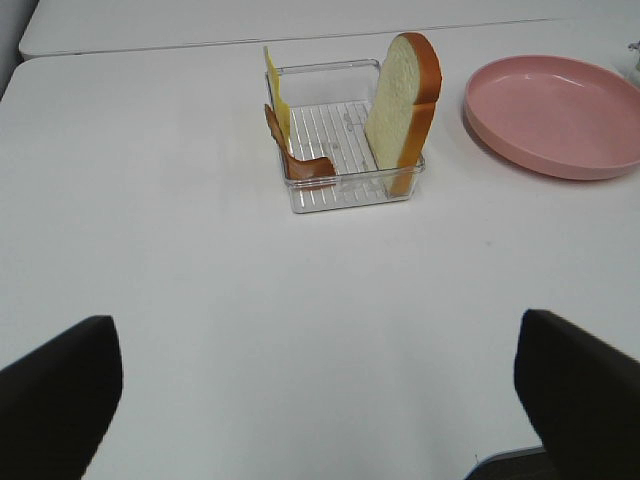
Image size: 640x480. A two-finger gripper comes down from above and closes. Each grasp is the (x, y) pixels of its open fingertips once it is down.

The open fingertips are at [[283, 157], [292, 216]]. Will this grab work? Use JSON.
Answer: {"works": false, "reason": "finger_hits_object"}

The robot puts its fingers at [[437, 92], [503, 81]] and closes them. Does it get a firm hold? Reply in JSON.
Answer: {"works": false, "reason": "finger_hits_object"}

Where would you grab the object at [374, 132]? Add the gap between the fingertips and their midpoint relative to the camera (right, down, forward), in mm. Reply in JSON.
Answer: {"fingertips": [[333, 151], [359, 208]], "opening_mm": 85, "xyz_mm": [28, -40, 494]}

